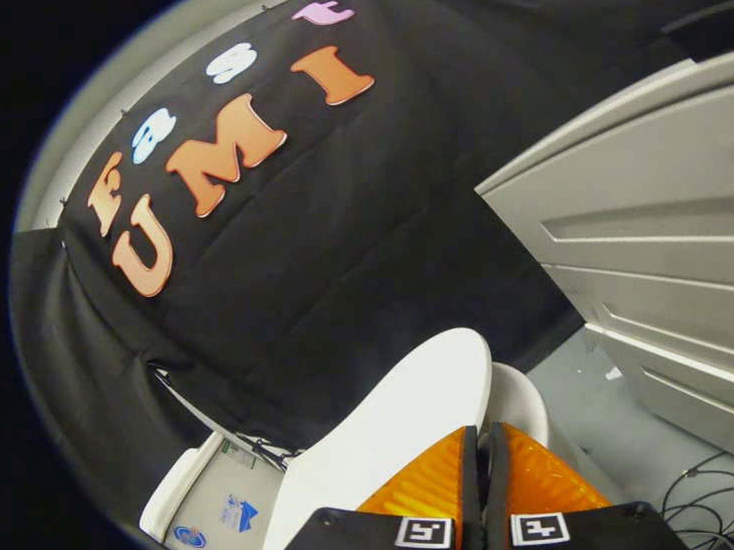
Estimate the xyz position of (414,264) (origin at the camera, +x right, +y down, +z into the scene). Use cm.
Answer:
(14.6, -3.7, 101.2)

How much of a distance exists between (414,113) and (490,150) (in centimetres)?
27.6

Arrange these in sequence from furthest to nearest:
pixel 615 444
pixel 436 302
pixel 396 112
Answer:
pixel 436 302 > pixel 396 112 > pixel 615 444

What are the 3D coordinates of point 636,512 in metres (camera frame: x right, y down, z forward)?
(0.060, 0.071, 0.039)

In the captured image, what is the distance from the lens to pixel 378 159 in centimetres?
92.9

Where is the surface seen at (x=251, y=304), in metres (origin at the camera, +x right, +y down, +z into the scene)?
(-0.392, 0.100, 1.045)

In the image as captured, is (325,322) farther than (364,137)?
Yes

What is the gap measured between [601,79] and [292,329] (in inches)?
54.93

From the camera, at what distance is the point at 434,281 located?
1.027 m

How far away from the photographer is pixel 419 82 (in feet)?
2.805

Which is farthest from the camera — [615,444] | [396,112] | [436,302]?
[436,302]

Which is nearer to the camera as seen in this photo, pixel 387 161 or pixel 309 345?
pixel 387 161

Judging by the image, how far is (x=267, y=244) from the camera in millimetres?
997

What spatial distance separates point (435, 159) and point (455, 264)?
38.5 centimetres

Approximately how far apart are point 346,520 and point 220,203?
3.501 feet

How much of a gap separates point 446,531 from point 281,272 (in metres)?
1.009

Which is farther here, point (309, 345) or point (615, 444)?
point (309, 345)

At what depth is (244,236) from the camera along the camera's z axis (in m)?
0.990

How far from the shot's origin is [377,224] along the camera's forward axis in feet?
3.205

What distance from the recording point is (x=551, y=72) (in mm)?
778

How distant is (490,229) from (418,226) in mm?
234

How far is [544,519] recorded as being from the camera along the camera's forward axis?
0.051 metres

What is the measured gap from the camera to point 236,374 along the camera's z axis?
1.115 metres
